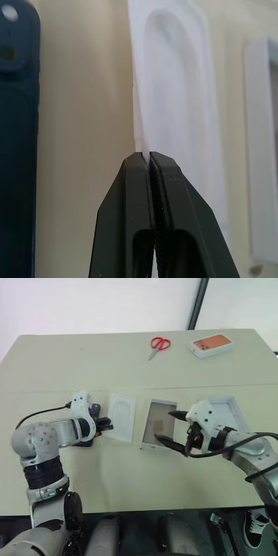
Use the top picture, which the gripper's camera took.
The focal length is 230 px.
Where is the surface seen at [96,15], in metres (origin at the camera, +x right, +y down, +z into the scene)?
(-0.024, -0.071, 0.129)

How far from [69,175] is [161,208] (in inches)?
2.15

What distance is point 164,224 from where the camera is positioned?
0.200ft

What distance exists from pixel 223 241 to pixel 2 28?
11.5 centimetres

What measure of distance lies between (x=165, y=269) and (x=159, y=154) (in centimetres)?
3.9

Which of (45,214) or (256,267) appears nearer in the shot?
(45,214)

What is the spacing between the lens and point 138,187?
0.067 metres

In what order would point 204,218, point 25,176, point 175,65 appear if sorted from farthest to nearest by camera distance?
point 175,65 > point 25,176 > point 204,218

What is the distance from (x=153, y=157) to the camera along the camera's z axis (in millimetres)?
85

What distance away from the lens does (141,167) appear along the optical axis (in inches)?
3.01

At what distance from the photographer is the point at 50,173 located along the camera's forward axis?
102mm

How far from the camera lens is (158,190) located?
69 millimetres

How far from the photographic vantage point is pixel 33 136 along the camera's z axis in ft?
0.314

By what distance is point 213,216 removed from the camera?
65 millimetres

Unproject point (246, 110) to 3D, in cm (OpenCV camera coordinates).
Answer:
(8.8, -2.4, 19.2)

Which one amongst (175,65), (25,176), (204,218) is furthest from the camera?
(175,65)

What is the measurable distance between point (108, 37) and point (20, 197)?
97 millimetres

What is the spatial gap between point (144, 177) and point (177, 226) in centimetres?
1.8

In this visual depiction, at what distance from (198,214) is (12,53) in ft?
0.319

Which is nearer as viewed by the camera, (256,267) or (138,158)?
(138,158)

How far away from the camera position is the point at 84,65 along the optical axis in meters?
0.122

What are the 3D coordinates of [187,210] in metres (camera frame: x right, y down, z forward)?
(0.013, 0.020, 0.063)

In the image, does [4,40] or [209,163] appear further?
[209,163]
